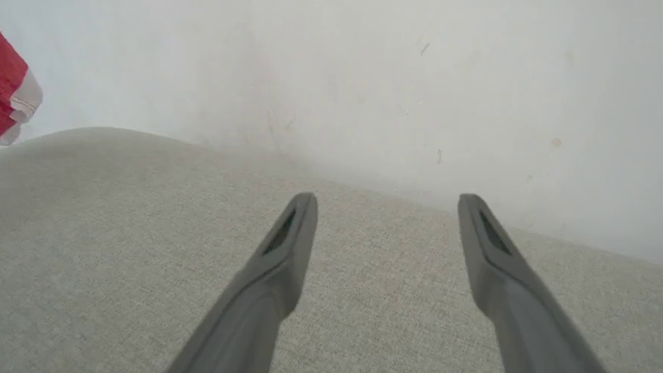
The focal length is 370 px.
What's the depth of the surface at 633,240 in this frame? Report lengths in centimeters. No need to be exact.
~34 cm
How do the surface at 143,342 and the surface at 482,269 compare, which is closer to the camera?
The surface at 482,269
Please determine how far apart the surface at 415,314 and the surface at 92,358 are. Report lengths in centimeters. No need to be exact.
~17 cm
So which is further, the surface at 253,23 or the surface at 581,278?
The surface at 253,23
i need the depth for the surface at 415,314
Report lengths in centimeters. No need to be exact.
~21 cm
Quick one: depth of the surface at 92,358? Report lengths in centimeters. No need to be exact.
~20 cm
